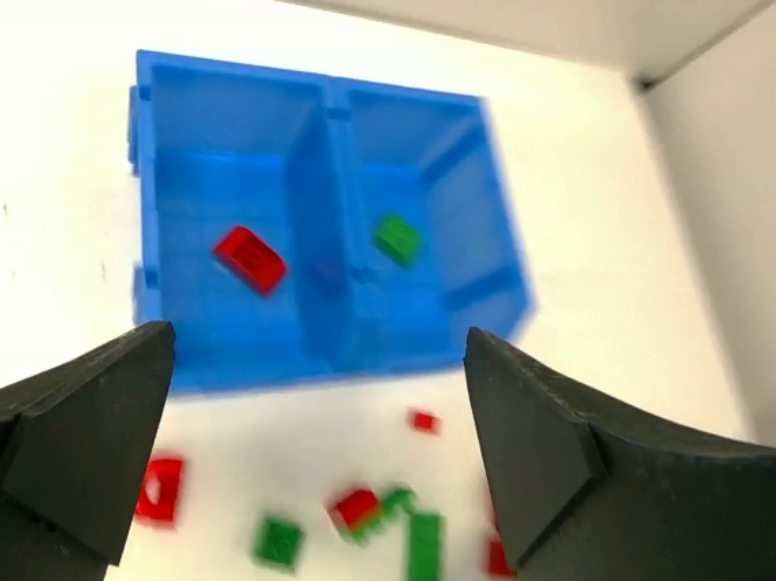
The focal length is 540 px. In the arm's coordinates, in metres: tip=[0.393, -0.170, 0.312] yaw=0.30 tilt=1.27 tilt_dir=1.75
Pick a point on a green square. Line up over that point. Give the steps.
Green square: at (278, 539)
Where the gripper would land: (180, 429)
Offset right in the picture ≈ 0.076 m
Offset up in the picture ≈ -0.077 m
Picture right, in the arm's axes = (cos(yaw), sin(yaw)) = (cos(0.30), sin(0.30)) = (0.955, 0.296)
Picture up, in the arm's axes = (-sin(yaw), cos(yaw)) = (-0.296, 0.955)
Move = offset right × picture right + offset up × picture up = 0.076 × (0.955, 0.296) + (-0.077) × (-0.296, 0.955) = (0.095, -0.051) m
New position = tip + move = (0.393, -0.170) + (0.095, -0.051) = (0.488, -0.221) m
Length of the move = √(0.095² + (-0.051)²) = 0.108 m
Already lined up (within 0.02 m)? 0.108 ≥ 0.02, so no
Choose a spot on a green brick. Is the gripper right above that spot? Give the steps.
Green brick: at (424, 525)
Where the gripper would land: (180, 429)
Offset right in the picture ≈ 0.210 m
Offset up in the picture ≈ -0.070 m
Picture right, in the arm's axes = (cos(yaw), sin(yaw)) = (cos(0.30), sin(0.30)) = (0.955, 0.296)
Picture up, in the arm's axes = (-sin(yaw), cos(yaw)) = (-0.296, 0.955)
Move = offset right × picture right + offset up × picture up = 0.210 × (0.955, 0.296) + (-0.070) × (-0.296, 0.955) = (0.221, -0.005) m
New position = tip + move = (0.393, -0.170) + (0.221, -0.005) = (0.614, -0.175) m
Length of the move = √(0.221² + (-0.005)²) = 0.221 m
Lined up (within 0.02 m)? 0.221 ≥ 0.02, so no
